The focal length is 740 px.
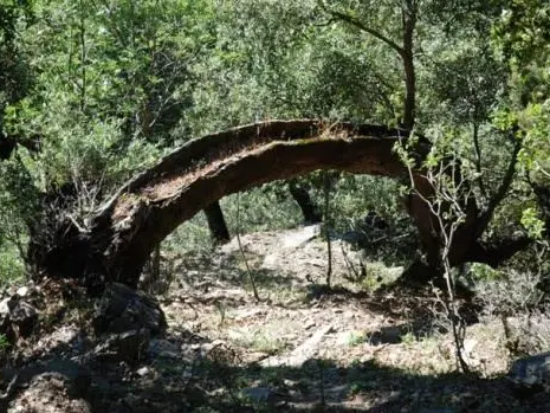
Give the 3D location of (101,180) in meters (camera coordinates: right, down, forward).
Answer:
(-2.16, -0.32, 9.19)

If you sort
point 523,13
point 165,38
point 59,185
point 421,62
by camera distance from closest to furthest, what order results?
point 523,13 < point 59,185 < point 421,62 < point 165,38

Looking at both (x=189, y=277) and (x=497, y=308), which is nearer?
(x=497, y=308)

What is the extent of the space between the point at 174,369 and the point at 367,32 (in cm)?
599

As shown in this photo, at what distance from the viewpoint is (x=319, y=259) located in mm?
14088

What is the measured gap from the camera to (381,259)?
542 inches

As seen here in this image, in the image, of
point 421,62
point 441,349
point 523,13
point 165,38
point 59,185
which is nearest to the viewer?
point 523,13

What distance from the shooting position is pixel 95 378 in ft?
21.1

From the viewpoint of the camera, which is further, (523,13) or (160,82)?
(160,82)

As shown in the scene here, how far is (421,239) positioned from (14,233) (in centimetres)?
614

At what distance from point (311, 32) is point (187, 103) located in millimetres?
5288

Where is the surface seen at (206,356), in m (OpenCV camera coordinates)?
(-0.70, 1.54, 7.59)

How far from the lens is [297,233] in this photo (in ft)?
52.5

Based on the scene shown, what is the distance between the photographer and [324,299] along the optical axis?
1069 centimetres

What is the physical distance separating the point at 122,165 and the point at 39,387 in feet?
15.3

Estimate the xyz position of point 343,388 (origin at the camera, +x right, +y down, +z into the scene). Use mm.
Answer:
(591, 1571, 6423)

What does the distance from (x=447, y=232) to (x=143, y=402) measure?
6338 mm

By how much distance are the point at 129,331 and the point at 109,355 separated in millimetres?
339

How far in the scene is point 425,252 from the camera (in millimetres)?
11679

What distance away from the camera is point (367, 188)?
13.0 metres

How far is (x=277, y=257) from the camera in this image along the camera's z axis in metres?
14.2

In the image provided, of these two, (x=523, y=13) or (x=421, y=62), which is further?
(x=421, y=62)

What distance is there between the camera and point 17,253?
15.5 m
